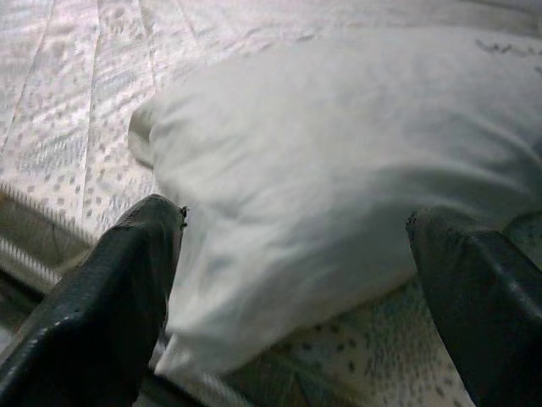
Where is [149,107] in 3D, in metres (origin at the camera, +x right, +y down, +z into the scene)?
(-0.125, -0.096, 0.353)

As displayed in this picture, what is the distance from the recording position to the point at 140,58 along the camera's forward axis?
62.1cm

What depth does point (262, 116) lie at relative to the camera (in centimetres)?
25.6

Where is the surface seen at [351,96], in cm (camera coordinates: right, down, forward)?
(6.1, -8.1, 26.7)

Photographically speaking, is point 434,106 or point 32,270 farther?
point 32,270

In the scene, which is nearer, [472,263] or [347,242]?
[472,263]

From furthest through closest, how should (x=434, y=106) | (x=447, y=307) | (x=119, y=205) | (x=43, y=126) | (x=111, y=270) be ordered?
(x=43, y=126) > (x=119, y=205) > (x=434, y=106) > (x=447, y=307) > (x=111, y=270)

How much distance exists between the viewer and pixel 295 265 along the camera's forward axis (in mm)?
198

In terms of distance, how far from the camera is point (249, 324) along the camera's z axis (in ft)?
0.642

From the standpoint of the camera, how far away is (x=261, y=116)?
25.7 centimetres

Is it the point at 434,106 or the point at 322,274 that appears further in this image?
the point at 434,106

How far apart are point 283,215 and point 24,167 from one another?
362 mm

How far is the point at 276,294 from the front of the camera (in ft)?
0.643

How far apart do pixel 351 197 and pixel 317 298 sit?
0.215ft

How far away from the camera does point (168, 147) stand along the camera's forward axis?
29.3 centimetres

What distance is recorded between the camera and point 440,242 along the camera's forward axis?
0.084 metres

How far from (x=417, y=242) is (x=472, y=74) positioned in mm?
280

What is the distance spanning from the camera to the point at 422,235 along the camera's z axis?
0.315 feet

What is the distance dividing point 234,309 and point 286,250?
0.043 metres

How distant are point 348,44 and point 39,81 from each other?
48.5 centimetres

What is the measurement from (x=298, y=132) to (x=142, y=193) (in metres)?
0.226

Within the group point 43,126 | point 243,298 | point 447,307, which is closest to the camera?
point 447,307

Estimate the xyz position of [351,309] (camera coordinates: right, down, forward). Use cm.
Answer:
(6.9, 9.3, 29.9)
